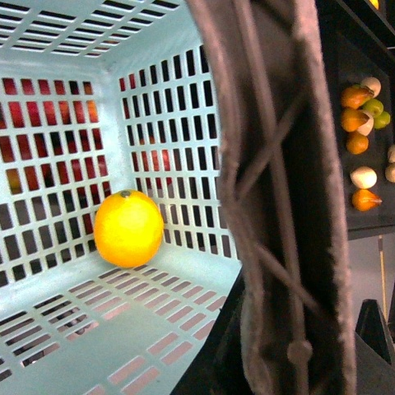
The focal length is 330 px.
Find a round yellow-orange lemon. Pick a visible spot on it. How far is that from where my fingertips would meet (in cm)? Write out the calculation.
Where the fingertips would meet: at (264, 271), depth: about 10.2 cm
Round yellow-orange lemon: at (127, 228), depth: about 29.7 cm
Ahead = object depth - fingertip depth = 29.7 - 10.2 = 19.5 cm
Right of the fingertips: about -10.7 cm
Down from the fingertips: about 0.3 cm
Total distance = sqrt(ahead^2 + right^2 + down^2) = sqrt(19.5^2 + (-10.7)^2 + 0.3^2) = 22.2 cm
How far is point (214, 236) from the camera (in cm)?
31.4
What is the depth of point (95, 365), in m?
0.21
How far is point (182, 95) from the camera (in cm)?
29.5
